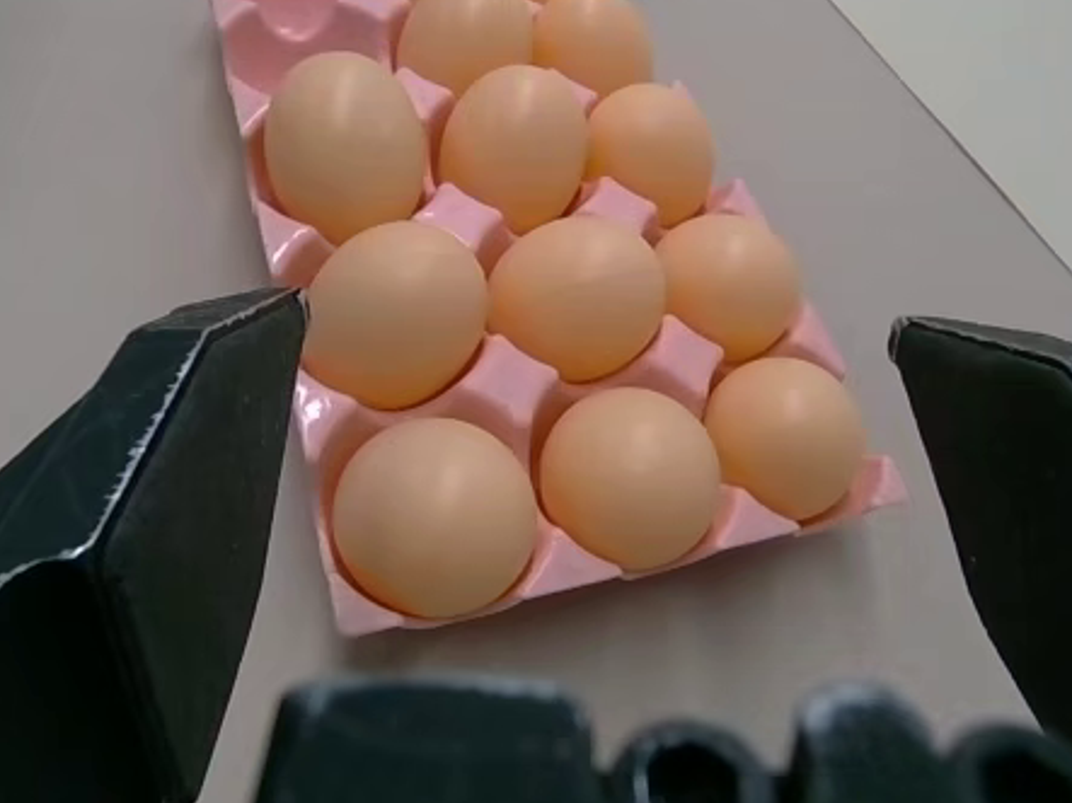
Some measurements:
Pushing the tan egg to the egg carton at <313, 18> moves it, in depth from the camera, farther
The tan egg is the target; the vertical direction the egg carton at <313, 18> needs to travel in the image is down.
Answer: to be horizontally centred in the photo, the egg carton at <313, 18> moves right.
